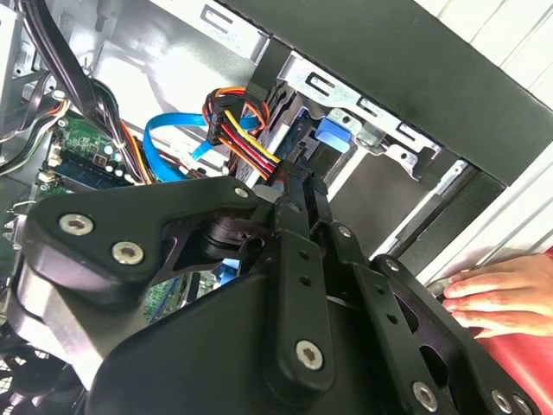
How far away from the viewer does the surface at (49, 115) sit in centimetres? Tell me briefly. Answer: Somewhere near 28.4 cm.
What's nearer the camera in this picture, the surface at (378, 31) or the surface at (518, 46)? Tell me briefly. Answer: The closer one is the surface at (378, 31).
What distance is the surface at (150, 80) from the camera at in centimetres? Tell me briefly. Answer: 29.9 cm from the camera.
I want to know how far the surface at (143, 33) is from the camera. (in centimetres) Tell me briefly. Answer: Its depth is about 27.9 cm.
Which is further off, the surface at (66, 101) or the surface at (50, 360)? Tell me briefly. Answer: The more distant is the surface at (50, 360).
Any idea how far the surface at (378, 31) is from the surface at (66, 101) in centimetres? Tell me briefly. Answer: Straight line: 25.1 cm.
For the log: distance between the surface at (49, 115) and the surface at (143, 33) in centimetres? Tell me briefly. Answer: ~10.5 cm
